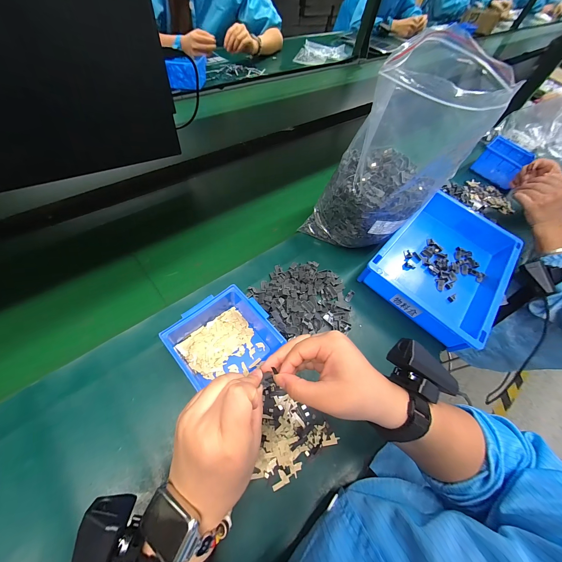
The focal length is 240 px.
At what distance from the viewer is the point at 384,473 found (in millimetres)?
360

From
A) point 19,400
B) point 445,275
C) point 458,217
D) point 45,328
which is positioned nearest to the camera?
point 19,400

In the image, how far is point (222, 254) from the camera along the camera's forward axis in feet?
1.471

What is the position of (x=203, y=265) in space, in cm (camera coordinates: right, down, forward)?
(-14.1, -2.7, 43.3)

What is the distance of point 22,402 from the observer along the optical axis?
302mm

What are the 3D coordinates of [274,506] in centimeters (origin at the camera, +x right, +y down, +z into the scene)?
(-0.8, 27.4, 28.9)

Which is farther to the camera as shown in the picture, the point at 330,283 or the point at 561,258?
the point at 561,258

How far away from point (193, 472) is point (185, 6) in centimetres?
144.9

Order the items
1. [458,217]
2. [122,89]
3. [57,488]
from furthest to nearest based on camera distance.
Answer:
[458,217] → [122,89] → [57,488]

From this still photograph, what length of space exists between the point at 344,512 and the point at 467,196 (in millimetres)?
775

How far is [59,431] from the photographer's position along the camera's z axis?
296 mm

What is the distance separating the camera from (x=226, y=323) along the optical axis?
0.375 m

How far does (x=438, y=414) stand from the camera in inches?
9.42

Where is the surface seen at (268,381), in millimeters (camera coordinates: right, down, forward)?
(-13, 104, 248)

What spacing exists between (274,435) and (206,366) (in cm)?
13.1

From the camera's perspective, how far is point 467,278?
496 mm

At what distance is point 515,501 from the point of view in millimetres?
213

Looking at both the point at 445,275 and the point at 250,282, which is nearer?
the point at 250,282

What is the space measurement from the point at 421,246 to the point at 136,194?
648mm

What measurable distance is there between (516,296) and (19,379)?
3.147 feet

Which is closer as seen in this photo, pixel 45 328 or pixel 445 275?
pixel 45 328

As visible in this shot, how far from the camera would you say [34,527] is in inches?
9.88

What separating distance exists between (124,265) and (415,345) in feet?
1.550
